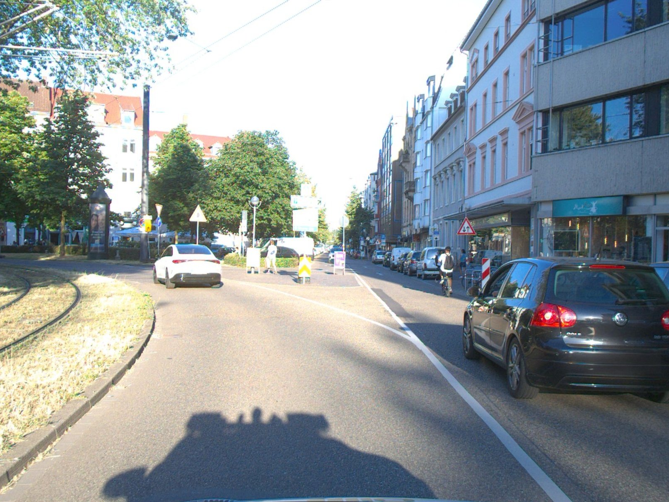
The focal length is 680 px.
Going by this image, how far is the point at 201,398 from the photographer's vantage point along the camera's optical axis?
6.93m

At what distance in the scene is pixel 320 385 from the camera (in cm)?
756

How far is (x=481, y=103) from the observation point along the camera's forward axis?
44.0 meters

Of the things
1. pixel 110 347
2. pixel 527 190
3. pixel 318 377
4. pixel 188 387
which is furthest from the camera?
pixel 527 190

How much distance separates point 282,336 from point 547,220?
2220 cm

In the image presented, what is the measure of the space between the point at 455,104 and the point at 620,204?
34.5 meters

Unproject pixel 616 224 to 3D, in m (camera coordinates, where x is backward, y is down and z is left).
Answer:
(-30.81, -1.13, -12.78)

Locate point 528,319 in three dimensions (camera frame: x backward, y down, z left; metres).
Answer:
(-6.95, 0.67, -1.99)

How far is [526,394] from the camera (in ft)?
22.3

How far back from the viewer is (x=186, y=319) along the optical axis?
14.3m

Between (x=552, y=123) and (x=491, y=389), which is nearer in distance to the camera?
(x=491, y=389)

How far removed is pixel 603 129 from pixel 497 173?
11471mm

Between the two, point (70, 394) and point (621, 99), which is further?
point (621, 99)

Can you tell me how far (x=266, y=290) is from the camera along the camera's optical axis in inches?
926

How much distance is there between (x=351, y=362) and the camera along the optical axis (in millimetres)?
9282

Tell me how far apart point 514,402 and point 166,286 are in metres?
19.4

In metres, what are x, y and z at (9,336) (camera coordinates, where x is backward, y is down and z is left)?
(-10.80, 1.31, 5.23)

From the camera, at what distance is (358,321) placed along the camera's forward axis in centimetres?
1440

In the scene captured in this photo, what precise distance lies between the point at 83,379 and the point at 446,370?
14.4ft

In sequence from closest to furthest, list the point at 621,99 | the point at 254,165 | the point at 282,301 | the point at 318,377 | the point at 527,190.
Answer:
the point at 318,377
the point at 282,301
the point at 621,99
the point at 527,190
the point at 254,165

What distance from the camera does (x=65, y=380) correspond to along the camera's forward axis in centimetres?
724

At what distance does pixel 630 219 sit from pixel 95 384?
28.7 meters
